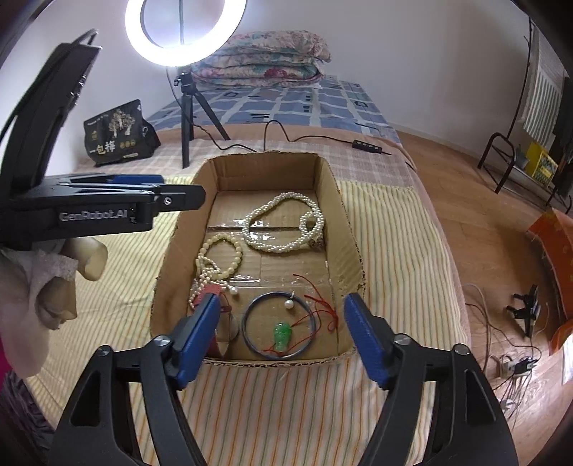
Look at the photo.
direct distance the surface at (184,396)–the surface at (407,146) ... 1587 millimeters
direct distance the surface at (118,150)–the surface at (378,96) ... 1582 millimeters
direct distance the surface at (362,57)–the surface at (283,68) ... 680 millimeters
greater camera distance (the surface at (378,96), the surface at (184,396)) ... the surface at (378,96)
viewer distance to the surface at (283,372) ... 178 millimeters
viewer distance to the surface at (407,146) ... 1201 millimeters
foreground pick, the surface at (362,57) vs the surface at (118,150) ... the surface at (118,150)
